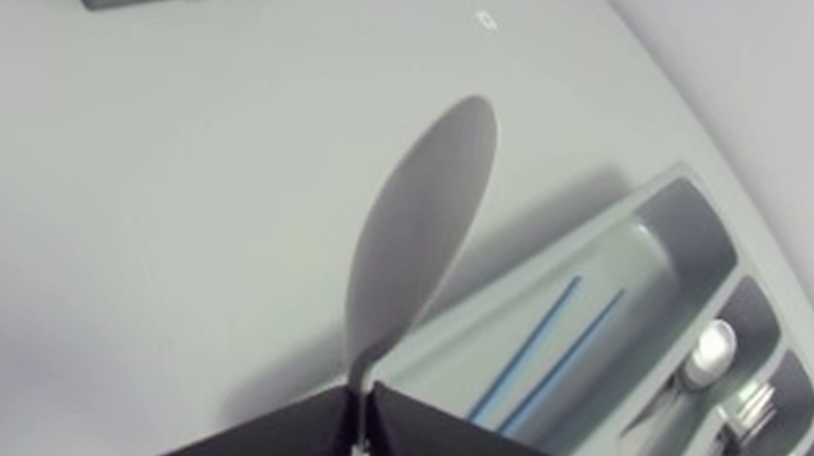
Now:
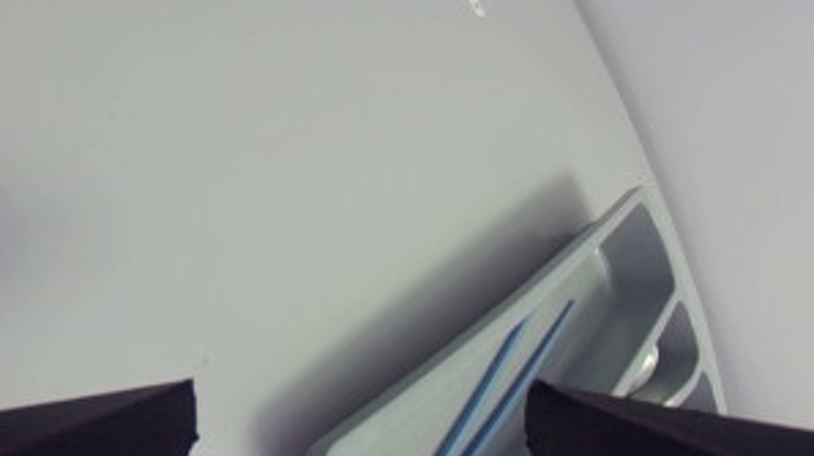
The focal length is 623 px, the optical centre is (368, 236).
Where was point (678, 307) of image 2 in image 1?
[745, 282]
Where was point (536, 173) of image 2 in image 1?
[573, 164]
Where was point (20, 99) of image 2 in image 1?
[23, 144]
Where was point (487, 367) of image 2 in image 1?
[516, 355]
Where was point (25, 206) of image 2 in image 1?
[26, 224]
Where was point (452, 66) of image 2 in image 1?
[461, 76]
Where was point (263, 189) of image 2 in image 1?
[247, 198]
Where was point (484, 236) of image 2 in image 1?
[507, 228]
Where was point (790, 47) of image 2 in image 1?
out of view
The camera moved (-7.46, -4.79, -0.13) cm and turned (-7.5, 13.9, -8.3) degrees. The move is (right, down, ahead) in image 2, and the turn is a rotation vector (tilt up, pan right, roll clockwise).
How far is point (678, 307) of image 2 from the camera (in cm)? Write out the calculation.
In image 1: (745, 282)
Lens distortion: too large to triangulate
Depth ~ 44.8 cm
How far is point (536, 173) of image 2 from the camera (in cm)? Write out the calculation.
In image 1: (573, 164)
Lens distortion: too large to triangulate
Depth ~ 45.4 cm
